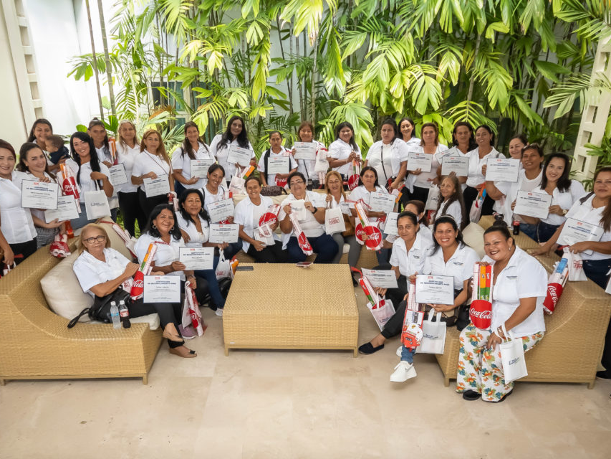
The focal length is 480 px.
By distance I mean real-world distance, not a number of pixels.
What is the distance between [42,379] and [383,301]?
2.43 m

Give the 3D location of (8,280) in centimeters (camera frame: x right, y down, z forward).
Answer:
(-183, 31, 287)

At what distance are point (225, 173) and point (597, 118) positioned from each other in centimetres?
380

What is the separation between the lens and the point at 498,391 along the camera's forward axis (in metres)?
2.91

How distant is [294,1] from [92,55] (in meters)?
3.13

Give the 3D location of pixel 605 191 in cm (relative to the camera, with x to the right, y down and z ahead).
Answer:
(186, -23, 304)

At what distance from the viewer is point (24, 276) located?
9.58ft

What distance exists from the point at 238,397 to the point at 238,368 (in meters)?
0.32

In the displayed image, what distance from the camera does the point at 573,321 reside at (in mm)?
2893

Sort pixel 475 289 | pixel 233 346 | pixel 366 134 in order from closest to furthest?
pixel 475 289
pixel 233 346
pixel 366 134

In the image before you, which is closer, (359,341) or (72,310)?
(72,310)

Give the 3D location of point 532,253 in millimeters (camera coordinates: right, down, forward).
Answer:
(1609, 170, 3447)

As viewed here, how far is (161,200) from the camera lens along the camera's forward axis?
4535mm

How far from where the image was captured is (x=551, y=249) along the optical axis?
345cm

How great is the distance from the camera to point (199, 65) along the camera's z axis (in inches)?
255

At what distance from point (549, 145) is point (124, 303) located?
6.20 metres

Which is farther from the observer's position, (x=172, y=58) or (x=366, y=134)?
(x=172, y=58)

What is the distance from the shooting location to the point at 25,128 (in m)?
6.04

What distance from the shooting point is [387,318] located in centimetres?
366

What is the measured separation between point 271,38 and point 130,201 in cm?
403

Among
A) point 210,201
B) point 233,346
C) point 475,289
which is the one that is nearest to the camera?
point 475,289

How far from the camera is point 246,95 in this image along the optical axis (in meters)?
5.87

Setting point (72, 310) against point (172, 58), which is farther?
point (172, 58)
